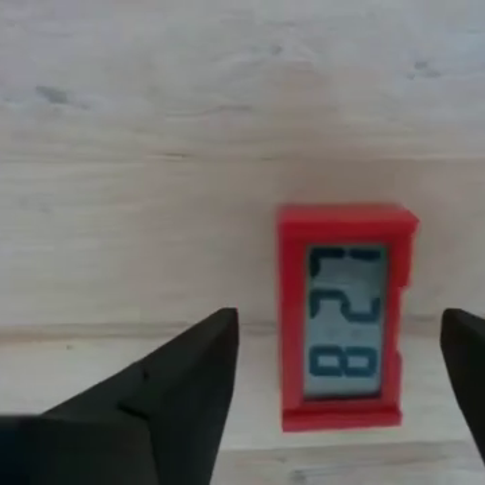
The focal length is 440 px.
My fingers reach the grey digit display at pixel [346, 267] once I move two millimetres to the right, thirteen millimetres up and six millimetres forward.
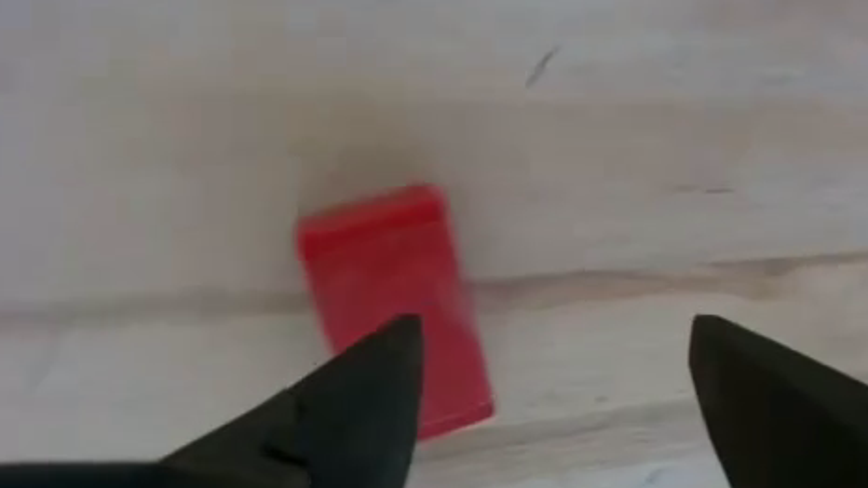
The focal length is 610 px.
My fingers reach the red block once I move thirty-nine millimetres to the left, six millimetres up and thirty-one millimetres forward.
